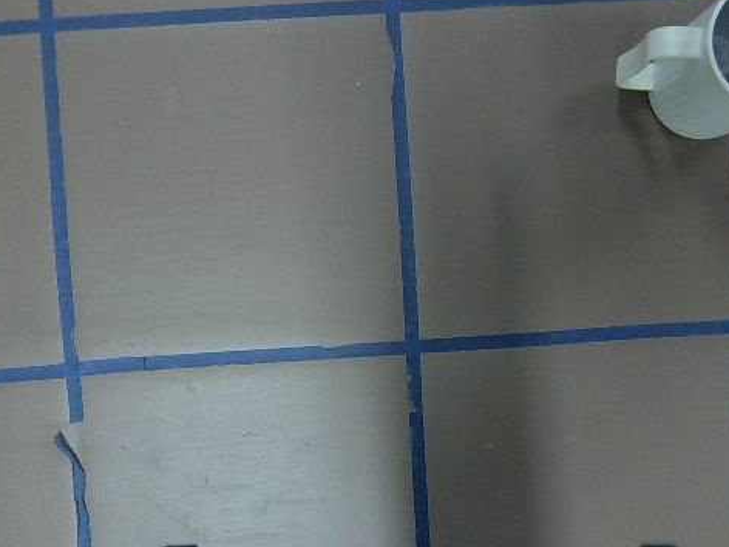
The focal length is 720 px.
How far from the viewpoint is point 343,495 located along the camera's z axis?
0.506m

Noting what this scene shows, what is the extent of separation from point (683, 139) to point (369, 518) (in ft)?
1.143

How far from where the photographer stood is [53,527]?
1.642 feet

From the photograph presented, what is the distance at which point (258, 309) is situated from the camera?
505 mm

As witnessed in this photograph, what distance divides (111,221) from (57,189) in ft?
0.143

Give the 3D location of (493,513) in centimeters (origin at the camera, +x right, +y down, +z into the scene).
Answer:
(9.3, 17.3, 50.8)

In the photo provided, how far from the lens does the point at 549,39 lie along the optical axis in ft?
1.671

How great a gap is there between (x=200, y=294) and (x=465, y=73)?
0.794ft

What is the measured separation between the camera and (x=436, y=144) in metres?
0.508

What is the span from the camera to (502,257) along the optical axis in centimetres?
50.9

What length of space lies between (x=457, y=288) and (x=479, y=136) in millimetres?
107

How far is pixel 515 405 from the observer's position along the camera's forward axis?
20.02 inches

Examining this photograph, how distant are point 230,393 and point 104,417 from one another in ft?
0.299

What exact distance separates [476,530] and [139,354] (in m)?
0.271

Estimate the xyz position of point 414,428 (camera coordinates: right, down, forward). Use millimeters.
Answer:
(36, 111, 507)

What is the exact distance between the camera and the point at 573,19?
51.0 centimetres

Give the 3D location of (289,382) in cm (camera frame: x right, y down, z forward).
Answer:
(-5.3, 7.7, 50.5)

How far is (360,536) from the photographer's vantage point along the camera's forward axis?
50.6 cm
